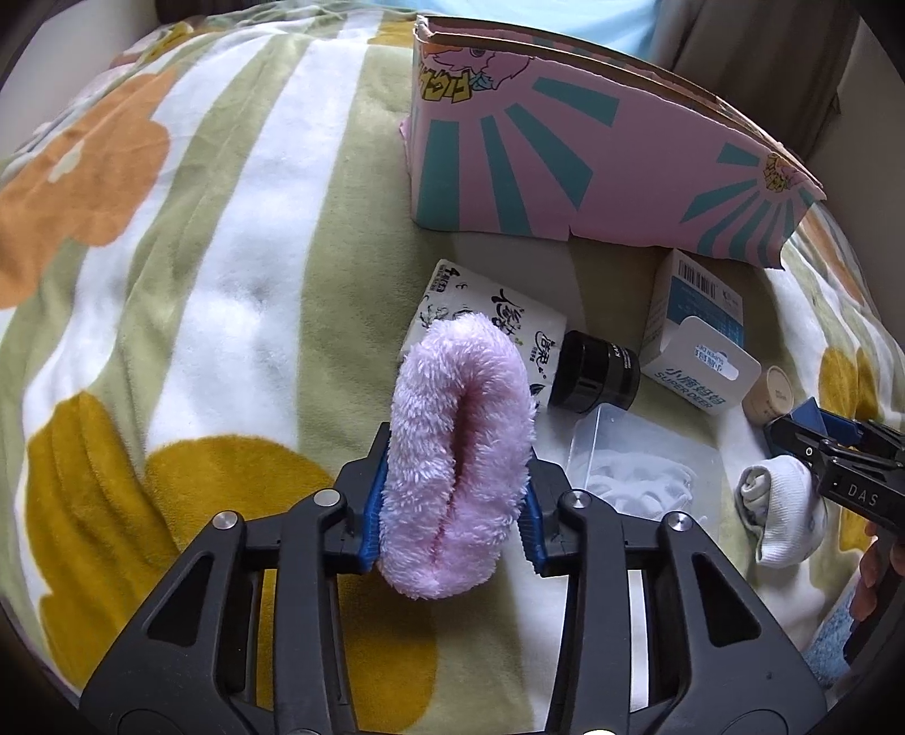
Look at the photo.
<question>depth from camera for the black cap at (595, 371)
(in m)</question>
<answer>The range from the camera to the black cap at (595, 371) is 0.136 metres.</answer>
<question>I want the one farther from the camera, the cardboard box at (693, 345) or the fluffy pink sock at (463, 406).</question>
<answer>Depth comparison of the cardboard box at (693, 345) and the fluffy pink sock at (463, 406): the farther is the cardboard box.</answer>
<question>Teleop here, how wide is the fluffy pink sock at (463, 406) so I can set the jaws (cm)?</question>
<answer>The real-world width of the fluffy pink sock at (463, 406) is close to 3.5 centimetres.</answer>
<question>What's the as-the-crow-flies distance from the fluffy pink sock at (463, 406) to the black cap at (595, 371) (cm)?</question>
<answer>The vector from the fluffy pink sock at (463, 406) to the black cap at (595, 371) has a length of 7.6 centimetres.</answer>
